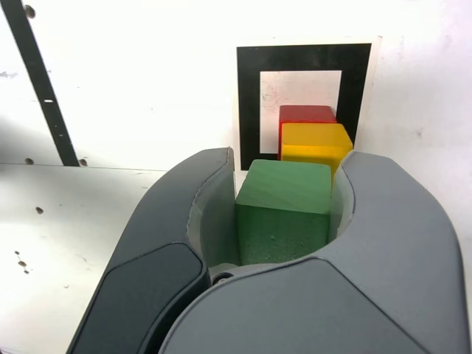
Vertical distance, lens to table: 0.237 m
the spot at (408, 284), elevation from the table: 0.194 m
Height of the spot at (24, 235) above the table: 0.000 m
